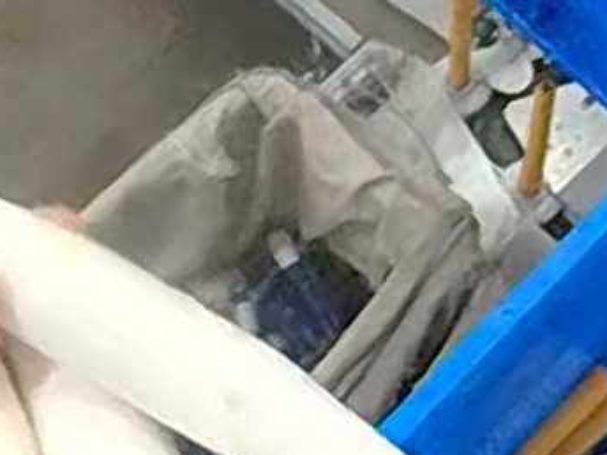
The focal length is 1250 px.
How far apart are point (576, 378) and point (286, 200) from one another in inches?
17.55

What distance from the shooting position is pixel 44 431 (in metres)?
0.39

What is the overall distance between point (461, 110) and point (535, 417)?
51.3 cm

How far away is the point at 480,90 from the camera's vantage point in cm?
130.9

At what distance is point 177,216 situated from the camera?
123.7cm

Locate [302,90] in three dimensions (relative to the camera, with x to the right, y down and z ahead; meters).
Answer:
(0.001, -0.129, 1.201)

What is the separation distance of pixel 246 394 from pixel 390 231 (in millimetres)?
805

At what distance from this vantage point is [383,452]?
368 millimetres

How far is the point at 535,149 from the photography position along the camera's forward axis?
4.029ft

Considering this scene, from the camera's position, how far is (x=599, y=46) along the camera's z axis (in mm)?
926

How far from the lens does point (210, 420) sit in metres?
0.37

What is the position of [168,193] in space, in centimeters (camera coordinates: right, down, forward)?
(-12.8, -3.2, 122.4)

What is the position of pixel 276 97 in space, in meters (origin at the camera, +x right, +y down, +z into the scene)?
(-0.024, -0.123, 1.207)

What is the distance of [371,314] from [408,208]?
0.370ft

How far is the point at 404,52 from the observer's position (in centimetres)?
129.9

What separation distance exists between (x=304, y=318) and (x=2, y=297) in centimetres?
98.8

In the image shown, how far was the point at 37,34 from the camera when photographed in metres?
1.66
